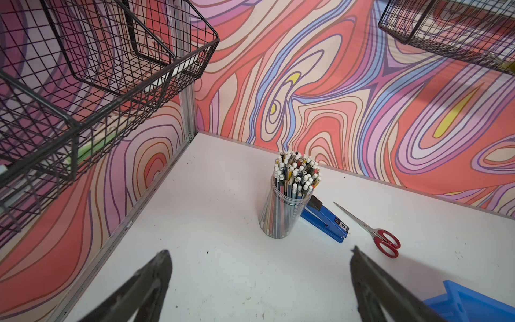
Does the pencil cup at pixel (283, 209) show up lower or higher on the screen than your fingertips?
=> higher
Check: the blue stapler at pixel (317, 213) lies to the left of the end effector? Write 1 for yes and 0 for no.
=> 0
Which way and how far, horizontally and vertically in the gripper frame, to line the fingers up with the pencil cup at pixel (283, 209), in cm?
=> right: 4.8 cm and down: 15.3 cm
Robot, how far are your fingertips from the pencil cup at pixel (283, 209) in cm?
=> approximately 26.2 cm
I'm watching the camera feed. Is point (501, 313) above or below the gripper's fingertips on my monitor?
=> below
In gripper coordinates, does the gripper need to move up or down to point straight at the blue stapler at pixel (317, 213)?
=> down
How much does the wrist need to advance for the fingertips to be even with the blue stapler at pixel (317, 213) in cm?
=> approximately 27.2 cm
